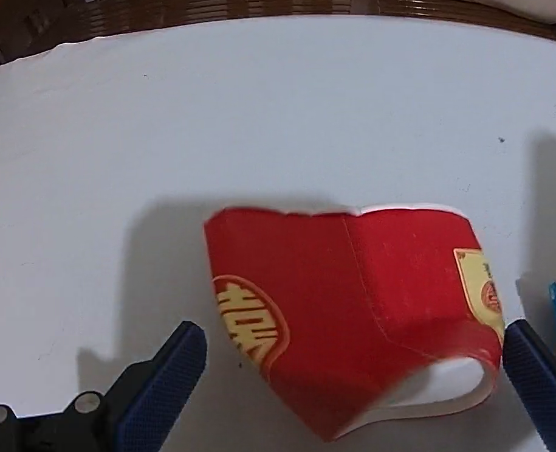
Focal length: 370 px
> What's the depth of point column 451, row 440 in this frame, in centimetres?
9.8 centimetres.
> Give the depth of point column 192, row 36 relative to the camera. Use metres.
0.253 metres.
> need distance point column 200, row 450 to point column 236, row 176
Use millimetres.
116 millimetres.
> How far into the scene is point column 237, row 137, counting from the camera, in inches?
7.2 inches.
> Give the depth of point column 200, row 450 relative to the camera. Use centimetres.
11.1 centimetres.
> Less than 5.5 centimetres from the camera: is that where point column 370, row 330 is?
No.
